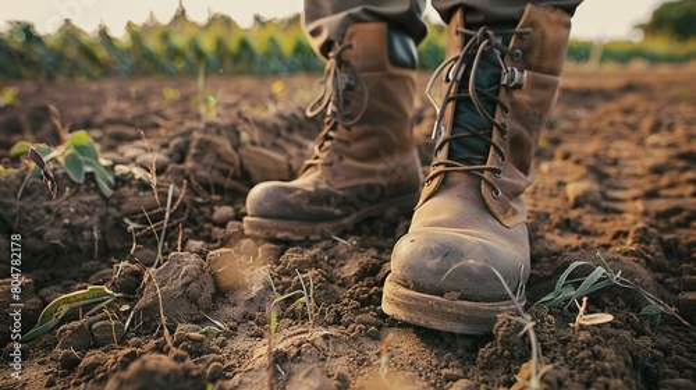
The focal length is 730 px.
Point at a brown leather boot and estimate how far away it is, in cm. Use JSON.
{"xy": [350, 145], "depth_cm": 85.2}
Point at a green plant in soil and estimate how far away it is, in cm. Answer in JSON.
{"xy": [602, 282], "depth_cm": 66.4}
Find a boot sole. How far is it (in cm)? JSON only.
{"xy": [323, 224], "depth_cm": 83.0}
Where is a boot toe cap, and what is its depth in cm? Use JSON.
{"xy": [457, 265], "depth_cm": 61.2}
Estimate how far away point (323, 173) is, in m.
0.85
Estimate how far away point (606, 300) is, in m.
0.66
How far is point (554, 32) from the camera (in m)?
0.69
